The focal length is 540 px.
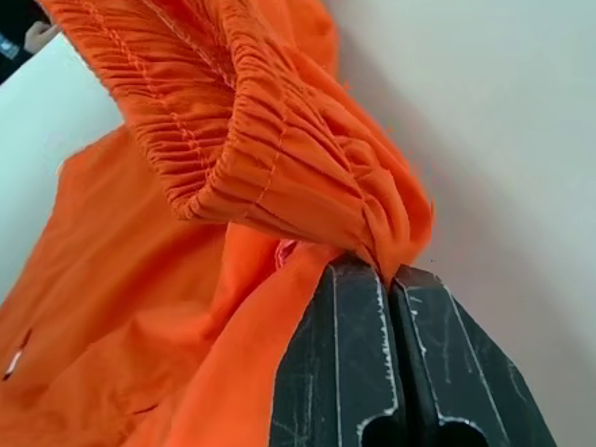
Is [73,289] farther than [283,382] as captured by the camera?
Yes

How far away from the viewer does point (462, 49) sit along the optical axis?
264 mm

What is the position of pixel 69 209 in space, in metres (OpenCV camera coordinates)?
(-0.140, -0.008, 0.338)

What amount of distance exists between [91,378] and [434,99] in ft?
0.643

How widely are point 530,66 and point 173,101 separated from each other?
0.611 feet

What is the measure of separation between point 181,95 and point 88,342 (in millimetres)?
173

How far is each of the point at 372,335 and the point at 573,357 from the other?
0.363 feet

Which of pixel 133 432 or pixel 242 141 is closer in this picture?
pixel 242 141

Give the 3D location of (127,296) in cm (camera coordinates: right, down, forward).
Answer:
(-7.7, 3.3, 24.9)

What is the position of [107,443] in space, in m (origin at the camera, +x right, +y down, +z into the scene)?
(-0.071, 0.082, 0.201)

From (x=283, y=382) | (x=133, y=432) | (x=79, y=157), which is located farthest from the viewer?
(x=79, y=157)

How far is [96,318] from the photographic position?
248 millimetres

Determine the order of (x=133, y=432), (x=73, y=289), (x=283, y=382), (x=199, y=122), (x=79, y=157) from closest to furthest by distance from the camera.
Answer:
(x=283, y=382)
(x=199, y=122)
(x=133, y=432)
(x=73, y=289)
(x=79, y=157)

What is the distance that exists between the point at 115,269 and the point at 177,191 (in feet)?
0.603

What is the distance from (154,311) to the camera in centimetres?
23.2

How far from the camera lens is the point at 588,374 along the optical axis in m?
0.143

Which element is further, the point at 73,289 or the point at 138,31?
the point at 73,289

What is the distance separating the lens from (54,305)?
0.902 feet

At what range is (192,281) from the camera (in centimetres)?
23.5

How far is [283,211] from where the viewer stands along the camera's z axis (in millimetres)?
86

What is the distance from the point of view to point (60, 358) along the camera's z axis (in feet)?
0.800

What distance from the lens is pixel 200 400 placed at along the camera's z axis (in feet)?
0.529
